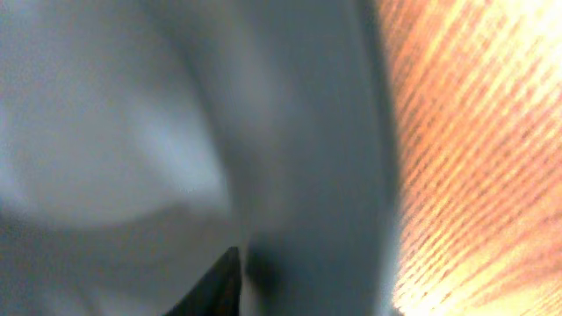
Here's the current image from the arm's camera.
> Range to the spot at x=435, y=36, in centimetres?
Around 6.4 cm.
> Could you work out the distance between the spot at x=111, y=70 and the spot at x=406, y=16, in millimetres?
89 mm
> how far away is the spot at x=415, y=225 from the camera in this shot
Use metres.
That's 0.086 m.
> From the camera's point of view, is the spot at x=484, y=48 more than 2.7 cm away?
yes
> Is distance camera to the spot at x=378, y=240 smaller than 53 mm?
no
